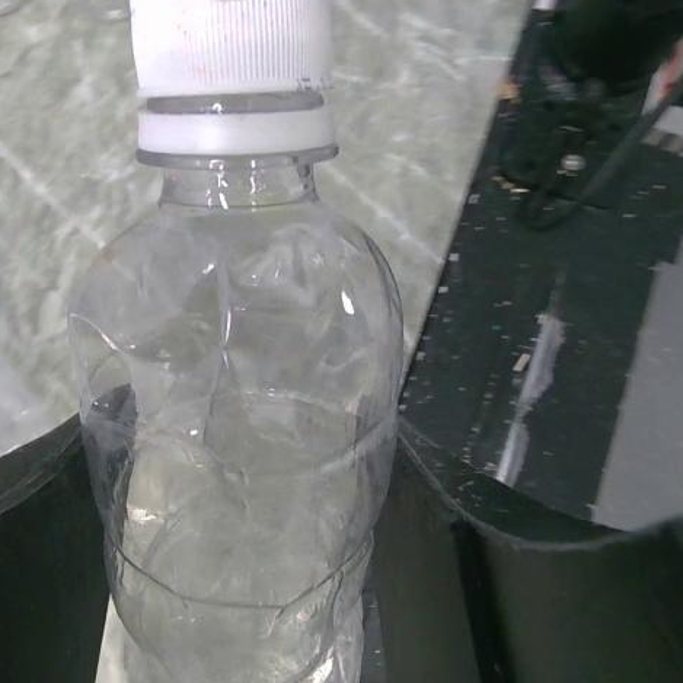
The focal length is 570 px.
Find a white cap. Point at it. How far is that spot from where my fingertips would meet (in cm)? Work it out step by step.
Where the fingertips would meet: pixel (250, 405), depth ≈ 14.9 cm
White cap: pixel (206, 38), depth ≈ 7.9 cm
Ahead = object depth - fingertip depth = 7.9 - 14.9 = -7.0 cm
Right of the fingertips ≈ -0.4 cm
Down from the fingertips ≈ -6.0 cm
Distance = √(ahead² + right² + down²) = √((-7.0)² + (-0.4)² + (-6.0)²) = 9.2 cm
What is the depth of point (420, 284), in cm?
33.1
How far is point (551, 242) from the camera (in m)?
0.329
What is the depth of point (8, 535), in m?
0.072
